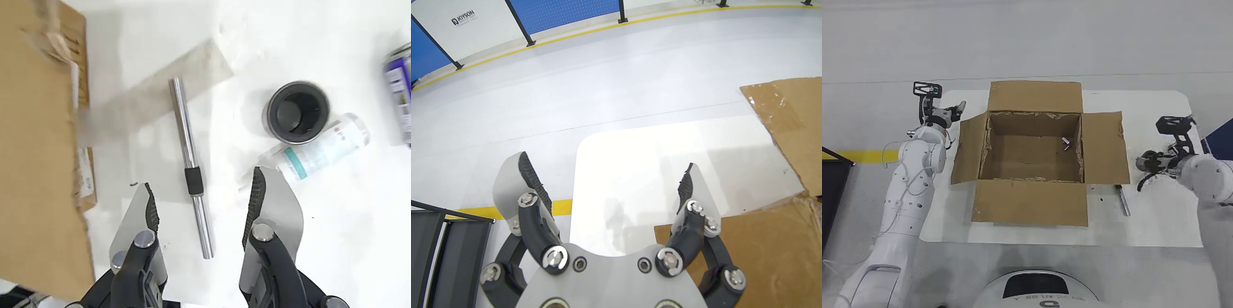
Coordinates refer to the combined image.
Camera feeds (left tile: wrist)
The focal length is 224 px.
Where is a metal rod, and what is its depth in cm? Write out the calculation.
Location: (189, 155)
Endpoints: (176, 78), (208, 258)
Size in the image = √((208 − 176)² + (258 − 78)²) = 183 px
True size ≈ 23.5 cm
Depth = focal length × true size ÷ size in the image = 224 × 23.5 ÷ 183 = 28.8 cm
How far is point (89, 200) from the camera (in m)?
0.31
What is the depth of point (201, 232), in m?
0.30
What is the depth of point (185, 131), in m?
0.27
